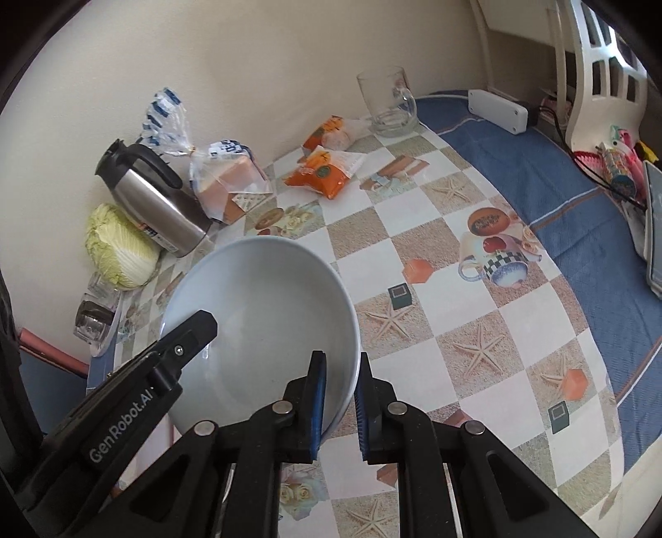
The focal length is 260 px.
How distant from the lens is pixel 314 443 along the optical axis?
0.218 ft

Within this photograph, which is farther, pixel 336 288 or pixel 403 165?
pixel 403 165

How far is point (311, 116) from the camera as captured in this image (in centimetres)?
42.3

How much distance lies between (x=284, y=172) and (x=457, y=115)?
1.115 ft

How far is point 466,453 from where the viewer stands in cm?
5.5

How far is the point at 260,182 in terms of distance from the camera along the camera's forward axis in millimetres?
383

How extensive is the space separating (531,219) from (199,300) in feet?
1.071

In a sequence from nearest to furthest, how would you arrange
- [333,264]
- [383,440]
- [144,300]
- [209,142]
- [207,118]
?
[383,440] < [333,264] < [207,118] < [209,142] < [144,300]

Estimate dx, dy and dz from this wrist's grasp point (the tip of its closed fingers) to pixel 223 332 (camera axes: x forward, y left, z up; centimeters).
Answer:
(2.0, 7.2, 1.1)

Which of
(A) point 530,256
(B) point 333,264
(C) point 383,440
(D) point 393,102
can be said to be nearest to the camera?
(C) point 383,440

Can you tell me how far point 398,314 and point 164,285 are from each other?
1.520 feet

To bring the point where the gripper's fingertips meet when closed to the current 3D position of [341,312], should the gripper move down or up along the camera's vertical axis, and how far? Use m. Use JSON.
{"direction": "up", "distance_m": 0.027}

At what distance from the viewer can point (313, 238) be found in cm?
32.3

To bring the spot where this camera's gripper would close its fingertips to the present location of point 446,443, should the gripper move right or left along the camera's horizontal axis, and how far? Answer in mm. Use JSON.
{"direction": "right", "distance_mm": 34}

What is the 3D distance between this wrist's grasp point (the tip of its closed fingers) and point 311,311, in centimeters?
3.0

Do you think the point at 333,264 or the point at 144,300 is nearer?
the point at 333,264

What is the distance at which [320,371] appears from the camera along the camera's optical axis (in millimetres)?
100

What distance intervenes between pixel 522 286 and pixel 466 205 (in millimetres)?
117

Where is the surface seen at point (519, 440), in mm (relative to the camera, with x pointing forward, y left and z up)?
(142, -152, -122)

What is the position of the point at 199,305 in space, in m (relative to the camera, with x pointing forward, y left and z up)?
(0.142, 0.085, -0.008)

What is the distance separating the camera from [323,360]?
0.354ft

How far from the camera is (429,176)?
29.8cm

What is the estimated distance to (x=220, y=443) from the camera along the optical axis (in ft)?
0.206

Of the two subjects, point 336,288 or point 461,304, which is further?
point 461,304

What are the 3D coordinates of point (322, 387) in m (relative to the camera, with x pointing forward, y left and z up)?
(0.092, 0.005, -0.036)

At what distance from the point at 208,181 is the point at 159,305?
0.862 feet

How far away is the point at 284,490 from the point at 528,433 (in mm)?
232
